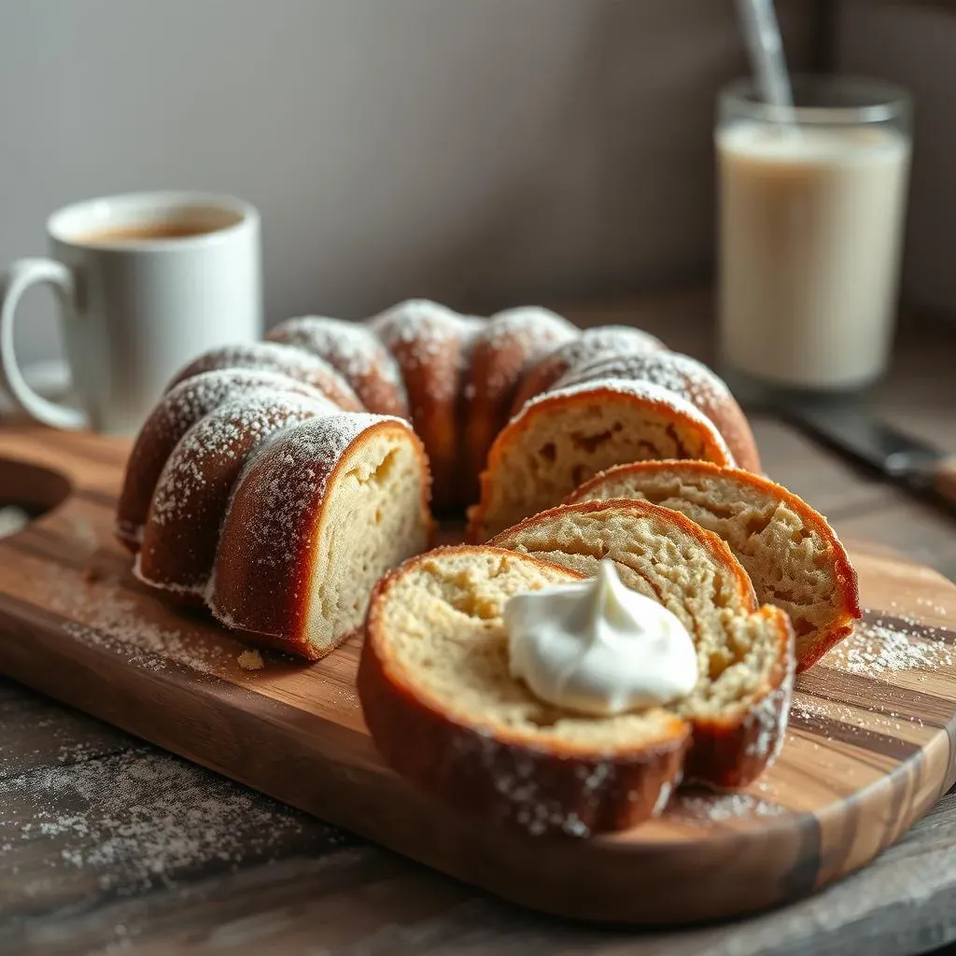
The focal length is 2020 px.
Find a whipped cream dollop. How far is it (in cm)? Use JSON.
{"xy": [597, 646], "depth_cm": 56.5}
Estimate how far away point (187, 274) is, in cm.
82.8
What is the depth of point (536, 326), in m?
0.794
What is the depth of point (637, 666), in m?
0.565
